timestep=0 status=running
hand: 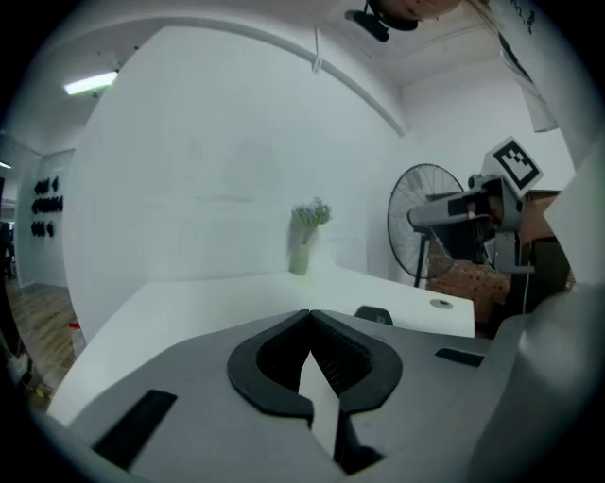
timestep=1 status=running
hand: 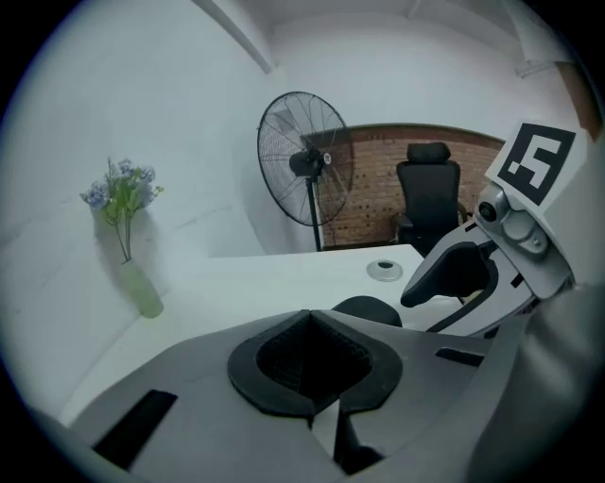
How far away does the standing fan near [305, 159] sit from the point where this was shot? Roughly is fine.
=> About 740 mm
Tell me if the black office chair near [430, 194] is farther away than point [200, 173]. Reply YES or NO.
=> YES
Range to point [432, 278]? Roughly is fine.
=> About 116 mm
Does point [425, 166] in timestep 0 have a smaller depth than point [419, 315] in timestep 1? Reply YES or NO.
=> NO
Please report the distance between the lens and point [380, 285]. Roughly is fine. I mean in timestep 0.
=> About 460 mm
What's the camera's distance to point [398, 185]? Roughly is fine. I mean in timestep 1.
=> About 1416 mm
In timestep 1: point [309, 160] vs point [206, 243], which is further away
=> Point [309, 160]
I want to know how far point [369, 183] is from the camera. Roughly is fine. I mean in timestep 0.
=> About 884 mm
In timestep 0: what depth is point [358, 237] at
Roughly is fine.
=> About 845 mm
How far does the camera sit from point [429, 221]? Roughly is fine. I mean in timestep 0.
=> About 149 mm
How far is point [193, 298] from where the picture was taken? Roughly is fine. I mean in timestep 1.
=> About 249 mm
